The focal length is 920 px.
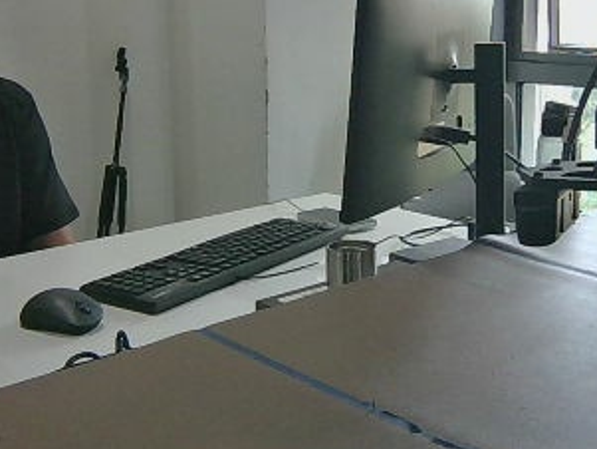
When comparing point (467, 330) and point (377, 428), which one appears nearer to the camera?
point (377, 428)

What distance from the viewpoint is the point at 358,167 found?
1.061 m

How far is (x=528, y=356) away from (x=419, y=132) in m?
0.492

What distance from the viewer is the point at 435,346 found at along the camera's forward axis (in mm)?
793

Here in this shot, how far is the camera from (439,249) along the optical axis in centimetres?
135.9

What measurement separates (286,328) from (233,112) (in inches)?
70.68

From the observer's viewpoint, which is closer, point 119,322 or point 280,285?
point 119,322

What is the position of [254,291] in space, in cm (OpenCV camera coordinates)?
(-5.9, 9.0, 127.2)

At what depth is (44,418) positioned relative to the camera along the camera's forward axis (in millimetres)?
682

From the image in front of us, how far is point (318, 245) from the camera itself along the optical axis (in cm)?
146.7

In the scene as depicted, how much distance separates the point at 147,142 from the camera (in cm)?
279.4

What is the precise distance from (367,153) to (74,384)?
0.472 m

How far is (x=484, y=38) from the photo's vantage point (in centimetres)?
141.2

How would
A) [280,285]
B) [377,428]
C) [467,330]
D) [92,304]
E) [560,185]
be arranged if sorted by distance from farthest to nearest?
[280,285] > [92,304] > [467,330] > [377,428] > [560,185]

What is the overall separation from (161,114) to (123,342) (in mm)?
1926

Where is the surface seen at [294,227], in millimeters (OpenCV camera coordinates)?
(-6, 4, 1533)

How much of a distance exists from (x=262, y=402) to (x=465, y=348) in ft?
0.628

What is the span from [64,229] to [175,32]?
4.018 feet

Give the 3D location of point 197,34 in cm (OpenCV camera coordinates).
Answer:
(-28.7, -53.9, 261.3)

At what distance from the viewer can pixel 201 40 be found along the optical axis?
2611mm

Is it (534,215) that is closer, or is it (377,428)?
(534,215)

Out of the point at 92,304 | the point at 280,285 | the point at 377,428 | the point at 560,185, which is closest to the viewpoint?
the point at 560,185

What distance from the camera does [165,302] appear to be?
1212mm
